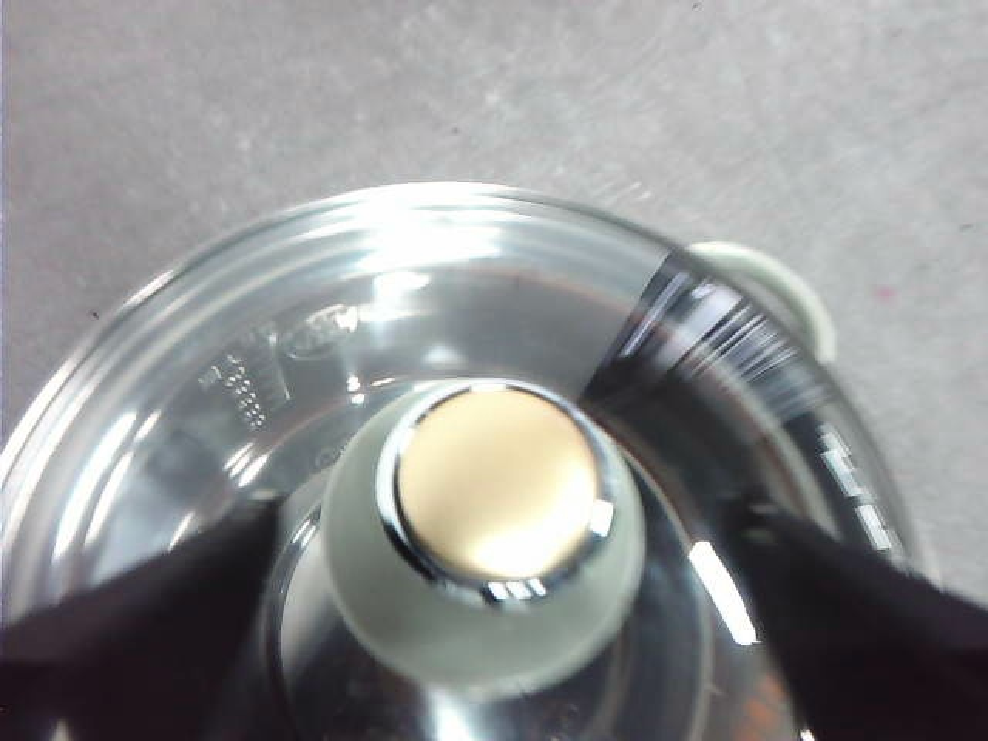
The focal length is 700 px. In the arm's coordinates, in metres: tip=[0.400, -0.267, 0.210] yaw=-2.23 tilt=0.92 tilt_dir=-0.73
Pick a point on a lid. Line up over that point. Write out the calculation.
Lid: pixel (502, 408)
Where the gripper would land: (504, 515)
Gap right in the image ≈ 0.000 m
Gap up in the image ≈ 0.021 m
Image right, in the arm's axes = (cos(yaw), sin(yaw)) = (cos(-2.23), sin(-2.23)) = (-0.612, -0.790)
Image up, in the arm's axes = (-sin(yaw), cos(yaw)) = (0.790, -0.612)
Move = gap right · image right + gap up · image up = 0.000 · (-0.612, -0.790) + 0.021 · (0.790, -0.612) = (0.017, -0.013) m
New position = tip + move = (0.400, -0.267) + (0.017, -0.013) = (0.417, -0.280) m
Distance to move = √(0.017² + (-0.013)²) = 0.021 m
Lined up before moving (within 0.02 m)? 0.021 ≥ 0.02, so no
